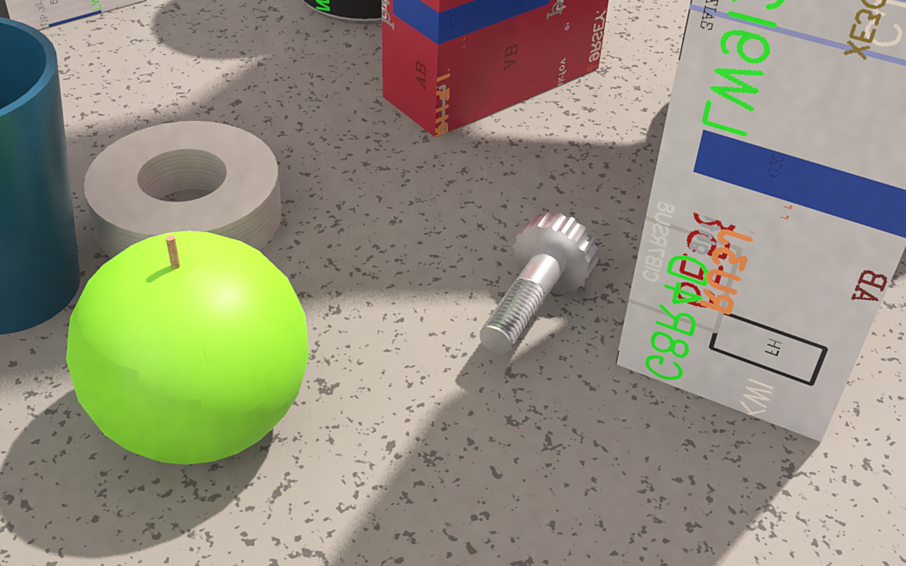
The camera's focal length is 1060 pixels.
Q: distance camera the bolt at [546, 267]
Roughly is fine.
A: Approximately 36 cm.
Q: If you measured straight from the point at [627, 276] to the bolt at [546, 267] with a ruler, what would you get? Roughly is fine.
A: Approximately 4 cm.
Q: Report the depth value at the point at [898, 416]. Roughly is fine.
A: Approximately 34 cm.
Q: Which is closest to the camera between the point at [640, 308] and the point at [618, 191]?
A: The point at [640, 308].
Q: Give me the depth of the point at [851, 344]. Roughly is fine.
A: Approximately 30 cm.
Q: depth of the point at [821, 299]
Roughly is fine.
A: Approximately 30 cm.
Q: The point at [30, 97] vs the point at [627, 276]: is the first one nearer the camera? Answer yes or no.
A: Yes.
